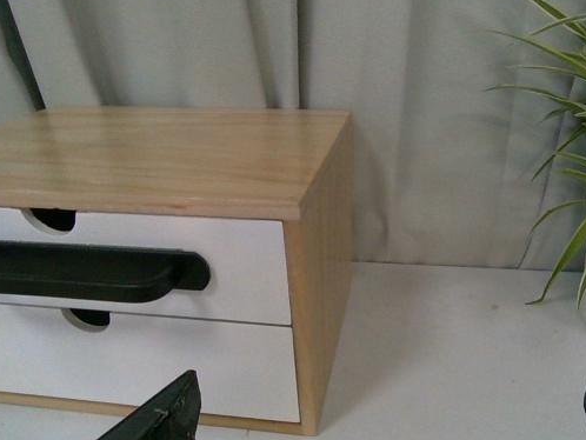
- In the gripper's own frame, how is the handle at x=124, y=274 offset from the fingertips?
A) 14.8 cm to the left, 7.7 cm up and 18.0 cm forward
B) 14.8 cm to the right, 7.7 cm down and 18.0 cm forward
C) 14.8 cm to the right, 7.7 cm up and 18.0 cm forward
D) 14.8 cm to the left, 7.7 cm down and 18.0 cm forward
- D
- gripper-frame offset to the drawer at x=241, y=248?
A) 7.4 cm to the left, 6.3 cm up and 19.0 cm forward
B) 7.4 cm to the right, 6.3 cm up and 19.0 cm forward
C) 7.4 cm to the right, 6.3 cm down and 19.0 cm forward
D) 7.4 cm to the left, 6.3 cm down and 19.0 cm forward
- D
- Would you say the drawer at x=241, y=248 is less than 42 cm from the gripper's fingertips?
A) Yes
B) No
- A
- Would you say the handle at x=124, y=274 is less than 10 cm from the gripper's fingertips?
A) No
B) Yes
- A
